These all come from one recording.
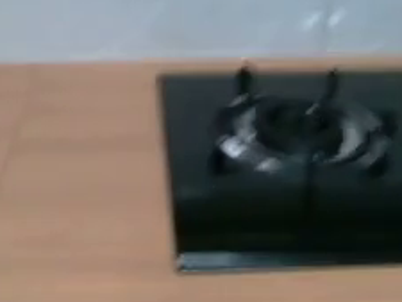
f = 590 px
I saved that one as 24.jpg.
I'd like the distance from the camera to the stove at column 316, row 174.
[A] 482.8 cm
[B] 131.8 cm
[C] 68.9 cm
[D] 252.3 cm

C

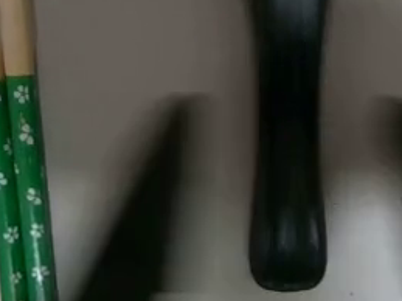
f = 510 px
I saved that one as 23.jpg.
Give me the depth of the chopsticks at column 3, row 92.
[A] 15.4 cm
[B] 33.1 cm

A

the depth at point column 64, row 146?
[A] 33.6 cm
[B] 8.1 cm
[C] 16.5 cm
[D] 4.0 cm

C

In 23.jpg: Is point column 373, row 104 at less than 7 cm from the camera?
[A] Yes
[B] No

B

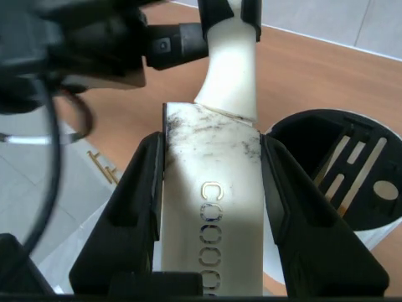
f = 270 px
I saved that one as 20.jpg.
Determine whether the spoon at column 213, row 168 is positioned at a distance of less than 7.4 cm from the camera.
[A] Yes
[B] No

B

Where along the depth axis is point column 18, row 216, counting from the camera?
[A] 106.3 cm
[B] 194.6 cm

A

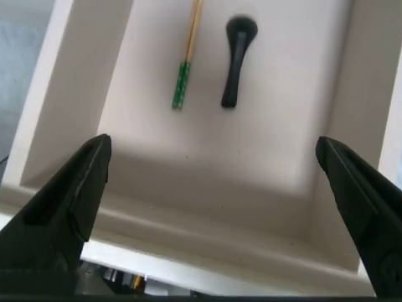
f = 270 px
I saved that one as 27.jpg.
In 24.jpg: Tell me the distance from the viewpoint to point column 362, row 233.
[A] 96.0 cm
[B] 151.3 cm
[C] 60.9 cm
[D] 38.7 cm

C

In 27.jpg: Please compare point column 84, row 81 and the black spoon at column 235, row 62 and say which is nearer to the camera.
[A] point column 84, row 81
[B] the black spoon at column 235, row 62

A

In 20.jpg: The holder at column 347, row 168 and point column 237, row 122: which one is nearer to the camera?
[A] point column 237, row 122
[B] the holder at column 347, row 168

A

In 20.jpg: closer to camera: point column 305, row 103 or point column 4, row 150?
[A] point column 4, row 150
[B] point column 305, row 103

B

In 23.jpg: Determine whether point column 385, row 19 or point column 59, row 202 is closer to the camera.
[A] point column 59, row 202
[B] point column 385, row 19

B

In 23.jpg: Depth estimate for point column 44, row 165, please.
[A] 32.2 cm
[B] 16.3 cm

B

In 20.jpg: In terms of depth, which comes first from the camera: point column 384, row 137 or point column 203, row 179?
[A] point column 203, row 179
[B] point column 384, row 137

A

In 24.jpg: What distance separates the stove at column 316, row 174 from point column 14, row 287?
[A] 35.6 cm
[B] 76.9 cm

A

